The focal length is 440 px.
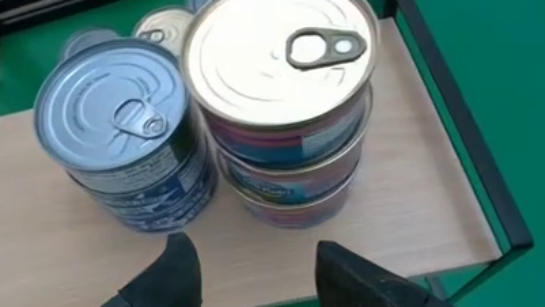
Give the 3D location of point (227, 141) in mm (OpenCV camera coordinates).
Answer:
(-21, -5, 203)

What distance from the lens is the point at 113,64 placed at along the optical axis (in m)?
0.239

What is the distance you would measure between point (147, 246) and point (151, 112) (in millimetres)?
106

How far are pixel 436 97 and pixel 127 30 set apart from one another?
434mm

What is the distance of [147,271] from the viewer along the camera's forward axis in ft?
0.272

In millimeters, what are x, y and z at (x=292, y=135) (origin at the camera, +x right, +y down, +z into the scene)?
(8, -7, 188)

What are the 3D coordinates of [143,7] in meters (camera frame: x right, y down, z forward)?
(-0.182, -0.204, 0.612)

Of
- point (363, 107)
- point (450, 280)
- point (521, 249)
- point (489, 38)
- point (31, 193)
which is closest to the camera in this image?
point (363, 107)

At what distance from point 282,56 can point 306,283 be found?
14.0cm

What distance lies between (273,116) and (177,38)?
371 mm

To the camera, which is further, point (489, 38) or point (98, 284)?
point (489, 38)

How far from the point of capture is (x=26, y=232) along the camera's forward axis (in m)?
0.298

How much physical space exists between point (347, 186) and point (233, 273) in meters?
0.088

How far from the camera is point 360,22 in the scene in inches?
7.82

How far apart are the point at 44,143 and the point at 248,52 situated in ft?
0.376

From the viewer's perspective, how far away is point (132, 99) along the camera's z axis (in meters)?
0.229

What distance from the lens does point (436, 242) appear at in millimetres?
269

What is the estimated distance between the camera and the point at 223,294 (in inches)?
10.50

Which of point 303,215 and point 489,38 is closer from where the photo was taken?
point 303,215

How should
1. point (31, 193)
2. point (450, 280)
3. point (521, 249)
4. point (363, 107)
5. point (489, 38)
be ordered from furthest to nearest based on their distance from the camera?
point (489, 38) → point (450, 280) → point (31, 193) → point (521, 249) → point (363, 107)

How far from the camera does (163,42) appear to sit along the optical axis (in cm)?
51.3

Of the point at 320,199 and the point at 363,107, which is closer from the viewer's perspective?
the point at 363,107

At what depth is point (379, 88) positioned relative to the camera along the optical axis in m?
0.331
